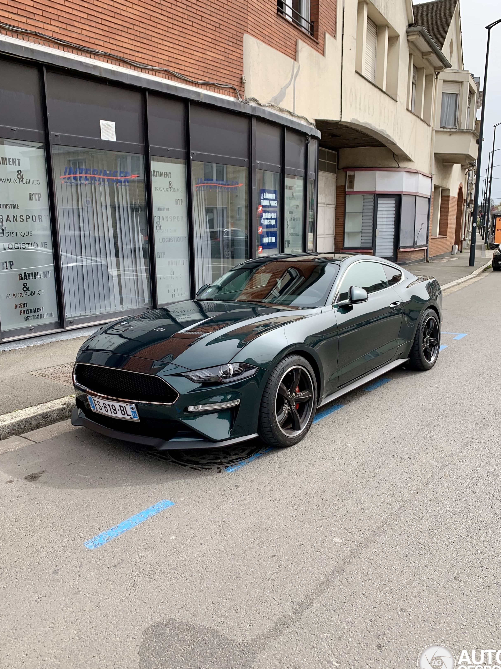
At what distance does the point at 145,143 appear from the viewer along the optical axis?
9.07 metres

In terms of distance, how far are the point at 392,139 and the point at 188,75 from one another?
10.8 metres

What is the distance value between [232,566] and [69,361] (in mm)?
4557

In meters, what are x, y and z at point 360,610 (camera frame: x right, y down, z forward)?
(0.50, 1.26, 2.52)

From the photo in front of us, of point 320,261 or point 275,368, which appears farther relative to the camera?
point 320,261

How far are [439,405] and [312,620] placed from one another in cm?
345

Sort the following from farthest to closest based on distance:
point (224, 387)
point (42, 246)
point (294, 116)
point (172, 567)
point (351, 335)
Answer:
point (294, 116), point (42, 246), point (351, 335), point (224, 387), point (172, 567)

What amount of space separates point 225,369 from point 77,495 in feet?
4.31

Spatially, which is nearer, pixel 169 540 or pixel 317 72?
pixel 169 540

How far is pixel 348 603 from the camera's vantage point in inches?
101

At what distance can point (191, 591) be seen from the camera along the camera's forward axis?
106 inches

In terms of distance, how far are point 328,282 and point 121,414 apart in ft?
7.71

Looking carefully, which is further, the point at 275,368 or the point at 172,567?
the point at 275,368

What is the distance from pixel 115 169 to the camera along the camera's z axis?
8.77m

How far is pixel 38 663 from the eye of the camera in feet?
7.40

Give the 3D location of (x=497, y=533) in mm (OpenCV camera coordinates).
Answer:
(1402, 1131, 3145)

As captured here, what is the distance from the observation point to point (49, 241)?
26.0ft

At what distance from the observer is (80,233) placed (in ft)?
27.5

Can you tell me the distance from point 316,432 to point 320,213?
53.2ft

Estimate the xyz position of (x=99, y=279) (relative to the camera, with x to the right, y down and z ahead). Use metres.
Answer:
(-2.39, -0.87, 8.76)

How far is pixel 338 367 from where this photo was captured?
502 cm

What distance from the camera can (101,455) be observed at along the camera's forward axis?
4.35m

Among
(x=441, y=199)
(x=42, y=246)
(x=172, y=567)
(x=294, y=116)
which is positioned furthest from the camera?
(x=441, y=199)
